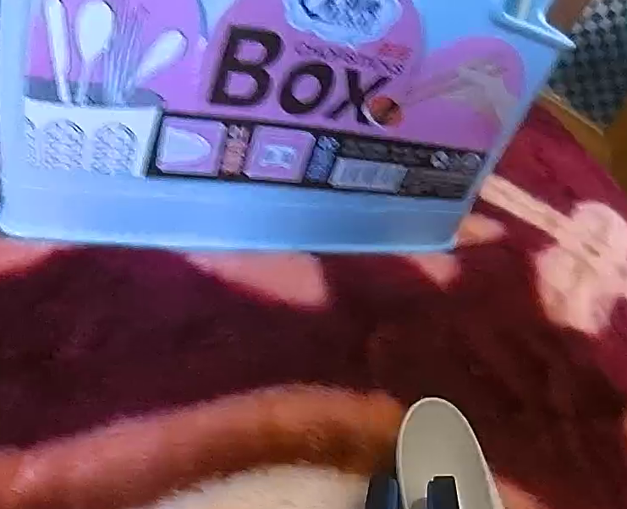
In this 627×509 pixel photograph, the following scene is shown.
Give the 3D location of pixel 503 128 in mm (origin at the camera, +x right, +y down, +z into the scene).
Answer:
(68, -49, 183)

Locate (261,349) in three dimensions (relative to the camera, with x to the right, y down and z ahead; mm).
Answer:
(-15, 27, 147)

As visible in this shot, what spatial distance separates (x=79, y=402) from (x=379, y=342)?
0.300 feet

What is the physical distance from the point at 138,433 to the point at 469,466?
0.276 ft

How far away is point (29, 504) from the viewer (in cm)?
9.6

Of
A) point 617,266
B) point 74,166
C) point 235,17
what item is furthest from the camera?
point 617,266

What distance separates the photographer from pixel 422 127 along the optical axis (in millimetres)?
172

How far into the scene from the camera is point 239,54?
139 millimetres

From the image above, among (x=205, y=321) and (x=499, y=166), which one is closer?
(x=205, y=321)

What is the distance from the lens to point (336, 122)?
16.3 cm

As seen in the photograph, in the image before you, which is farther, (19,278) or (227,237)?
(227,237)

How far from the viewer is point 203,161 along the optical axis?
0.529 feet

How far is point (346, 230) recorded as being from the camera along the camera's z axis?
0.194 meters

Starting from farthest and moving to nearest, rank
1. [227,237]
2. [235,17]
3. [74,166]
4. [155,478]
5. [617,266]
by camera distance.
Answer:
[617,266] → [227,237] → [74,166] → [235,17] → [155,478]

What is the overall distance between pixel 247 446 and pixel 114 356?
0.144 feet

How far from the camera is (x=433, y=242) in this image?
0.701 ft

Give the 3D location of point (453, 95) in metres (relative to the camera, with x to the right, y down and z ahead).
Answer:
(0.045, -0.055, 0.166)

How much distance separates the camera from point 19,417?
0.363ft

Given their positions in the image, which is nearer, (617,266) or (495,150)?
(495,150)

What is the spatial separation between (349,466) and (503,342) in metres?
0.082

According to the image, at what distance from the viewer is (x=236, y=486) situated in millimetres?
113

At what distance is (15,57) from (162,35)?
45 millimetres
